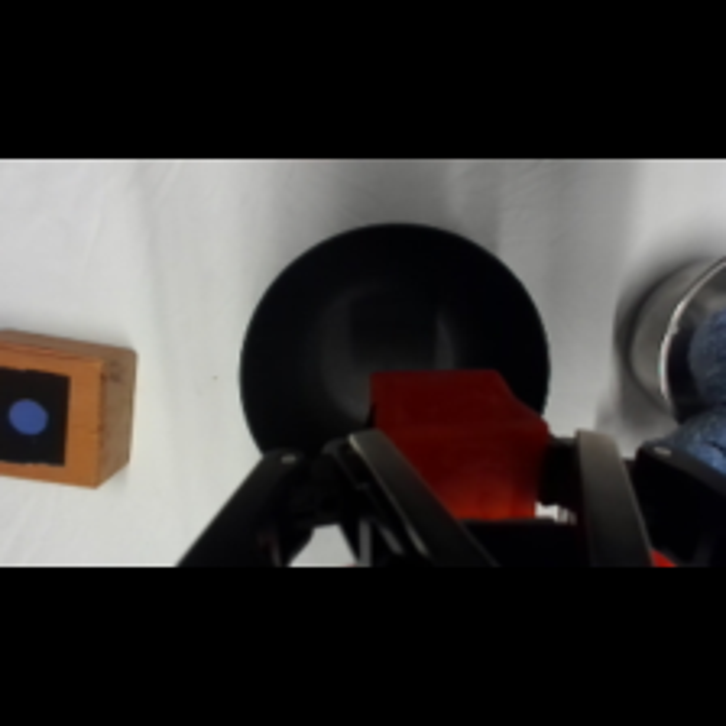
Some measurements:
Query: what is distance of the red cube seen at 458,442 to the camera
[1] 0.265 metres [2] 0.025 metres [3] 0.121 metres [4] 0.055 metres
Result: [3] 0.121 metres
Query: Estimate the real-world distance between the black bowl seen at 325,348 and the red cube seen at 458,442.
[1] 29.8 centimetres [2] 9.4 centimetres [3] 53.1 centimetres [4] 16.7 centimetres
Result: [4] 16.7 centimetres
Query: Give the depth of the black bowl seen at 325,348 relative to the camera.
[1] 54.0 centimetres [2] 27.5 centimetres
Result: [2] 27.5 centimetres
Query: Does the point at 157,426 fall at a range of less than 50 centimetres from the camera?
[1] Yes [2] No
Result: [1] Yes
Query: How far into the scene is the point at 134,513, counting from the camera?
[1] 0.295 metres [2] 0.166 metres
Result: [1] 0.295 metres
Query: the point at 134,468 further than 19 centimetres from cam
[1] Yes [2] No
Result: [1] Yes
